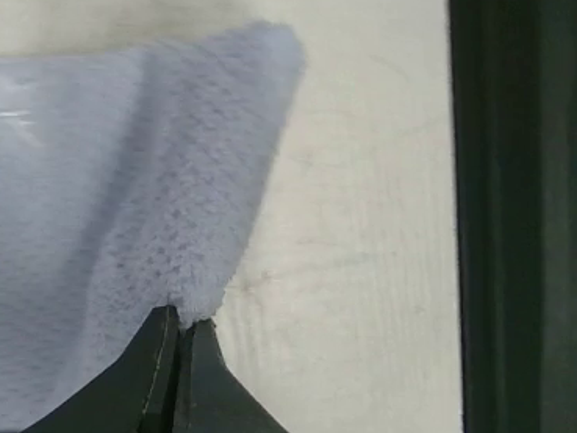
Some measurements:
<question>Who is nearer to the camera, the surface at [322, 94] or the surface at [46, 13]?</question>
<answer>The surface at [46, 13] sits closer.</answer>
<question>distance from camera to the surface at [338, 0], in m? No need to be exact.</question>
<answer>The depth is 0.23 m.</answer>
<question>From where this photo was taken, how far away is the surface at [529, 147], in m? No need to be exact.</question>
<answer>It's roughly 0.26 m from the lens.</answer>
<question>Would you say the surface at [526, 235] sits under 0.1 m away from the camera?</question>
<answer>No</answer>
